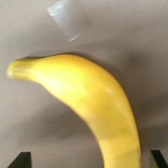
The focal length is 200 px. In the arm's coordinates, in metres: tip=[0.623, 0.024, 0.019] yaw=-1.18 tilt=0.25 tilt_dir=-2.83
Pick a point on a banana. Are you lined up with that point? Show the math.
Banana: pixel (102, 108)
Where the gripper would land: (94, 136)
Offset right in the image: about 0.011 m
Offset up in the image: about 0.046 m
Image right, in the arm's axes = (cos(yaw), sin(yaw)) = (cos(-1.18), sin(-1.18)) = (0.381, -0.925)
Image up, in the arm's axes = (-sin(yaw), cos(yaw)) = (0.925, 0.381)
Move = offset right * image right + offset up * image up = 0.011 * (0.381, -0.925) + 0.046 * (0.925, 0.381) = (0.047, 0.007) m
Target = tip + move = (0.623, 0.024) + (0.047, 0.007) = (0.670, 0.031) m
Distance to move = sqrt(0.047^2 + 0.007^2) = 0.048 m
Lined up (within 0.02 m)? 0.048 >= 0.02, so no
